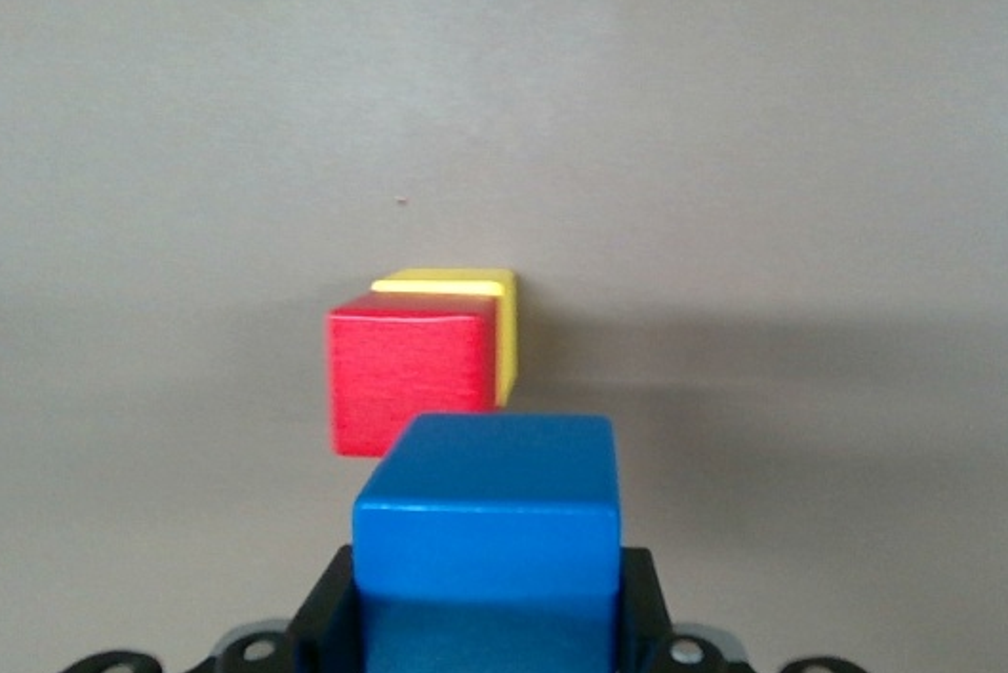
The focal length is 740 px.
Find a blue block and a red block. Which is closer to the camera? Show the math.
Blue block: pixel (486, 557), depth ≈ 13.4 cm
Red block: pixel (412, 376), depth ≈ 23.6 cm
Comparison: 13.4 < 23.6
Closer: blue block
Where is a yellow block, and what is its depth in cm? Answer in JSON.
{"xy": [448, 283], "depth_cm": 28.6}
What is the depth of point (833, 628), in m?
0.343
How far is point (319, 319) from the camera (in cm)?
32.9
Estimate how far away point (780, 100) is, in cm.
30.4
